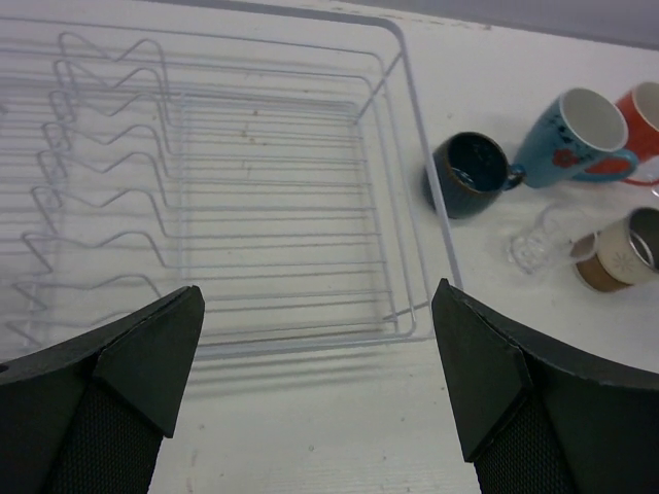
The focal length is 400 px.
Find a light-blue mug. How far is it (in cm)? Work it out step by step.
Location: (563, 146)
Opposite edges: (570, 90), (577, 174)
Apparent span = √((577 − 570)² + (174 − 90)²) = 84 px
Physical span ≈ 9.0 cm
Distance from the camera = focal length × physical span ÷ apparent span = 400 × 9.0 ÷ 84 = 42.9 cm
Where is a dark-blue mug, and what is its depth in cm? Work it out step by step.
Location: (475, 170)
Opposite edges: (448, 140), (492, 202)
Apparent span = √((492 − 448)² + (202 − 140)²) = 76 px
Physical span ≈ 7.9 cm
Distance from the camera = focal length × physical span ÷ apparent span = 400 × 7.9 ÷ 76 = 41.6 cm
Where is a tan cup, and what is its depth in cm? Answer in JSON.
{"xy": [625, 261], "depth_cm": 40.9}
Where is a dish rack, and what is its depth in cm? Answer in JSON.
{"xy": [234, 164], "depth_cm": 42.2}
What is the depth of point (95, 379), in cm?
8.6
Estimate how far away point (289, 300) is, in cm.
38.2
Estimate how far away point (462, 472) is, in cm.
35.7
